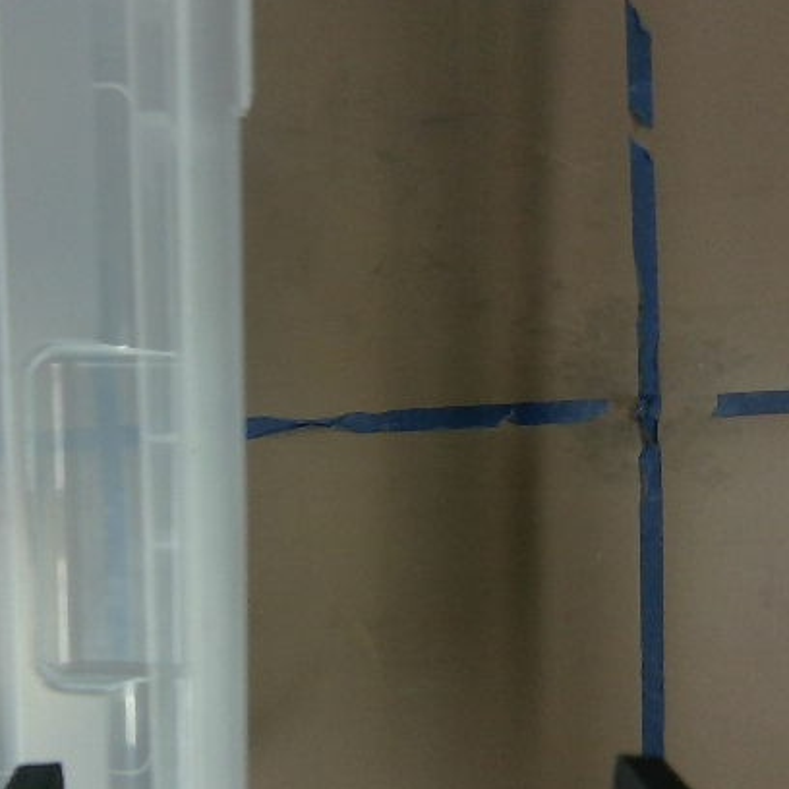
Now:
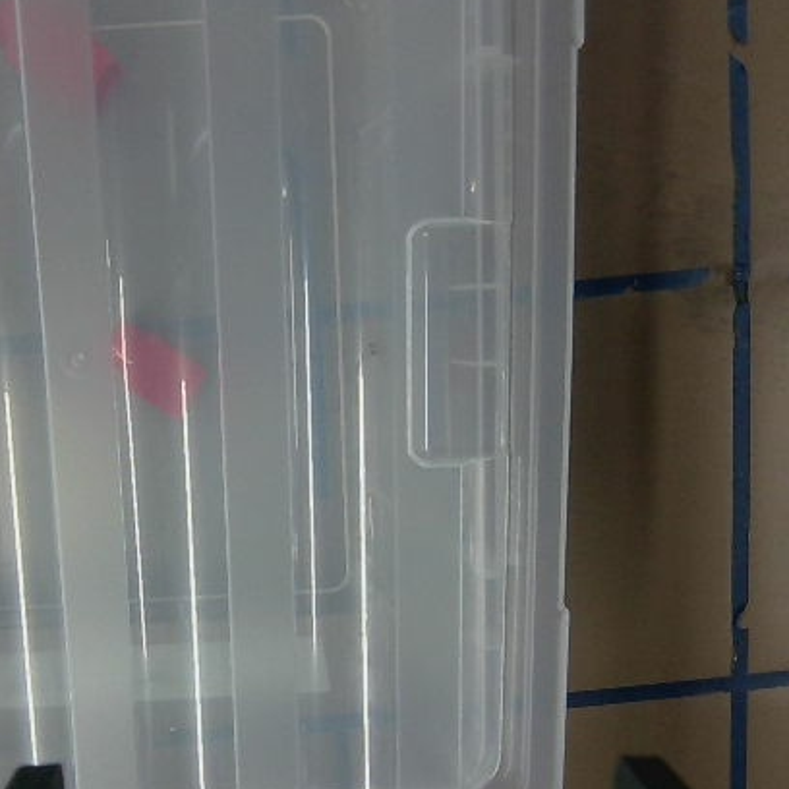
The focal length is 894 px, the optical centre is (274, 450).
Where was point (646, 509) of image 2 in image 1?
[529, 697]
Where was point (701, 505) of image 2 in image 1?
[599, 696]
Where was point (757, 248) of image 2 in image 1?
[668, 377]
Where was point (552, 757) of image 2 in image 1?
out of view
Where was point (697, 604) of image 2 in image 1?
out of view
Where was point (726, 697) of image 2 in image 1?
out of view
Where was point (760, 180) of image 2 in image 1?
[672, 294]
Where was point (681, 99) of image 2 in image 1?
[569, 193]
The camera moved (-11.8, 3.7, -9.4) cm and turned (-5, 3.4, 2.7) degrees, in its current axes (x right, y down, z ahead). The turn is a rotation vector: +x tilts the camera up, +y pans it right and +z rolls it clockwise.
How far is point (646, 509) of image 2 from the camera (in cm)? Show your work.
In image 1: (529, 697)
Lens distortion: small
Corrected for the turn = (529, 697) rotated by (5, -3.4, -2.7) degrees = (477, 601)
Parallax in x = 477 - 646 = -169 px
Pixels from centre = 477 - 274 = 203 px
Depth = (focal length * move right - pixels from centre * move ahead) / parallax = (894 * (-11.8) - 203 * (-9.4)) / (-169) = (-10549.2 - (-1908.2)) / (-169) = -8641 / (-169) = 51.1 cm
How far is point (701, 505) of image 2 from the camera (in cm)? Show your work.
In image 1: (599, 696)
Lens distortion: small
Corrected for the turn = (599, 696) rotated by (5, -3.4, -2.7) degrees = (544, 596)
Parallax in x = 544 - 701 = -157 px
Pixels from centre = 544 - 274 = 270 px
Depth = (focal length * move right - pixels from centre * move ahead) / parallax = (894 * (-11.8) - 270 * (-9.4)) / (-157) = (-10549.2 - (-2538)) / (-157) = -8011.2 / (-157) = 51.0 cm
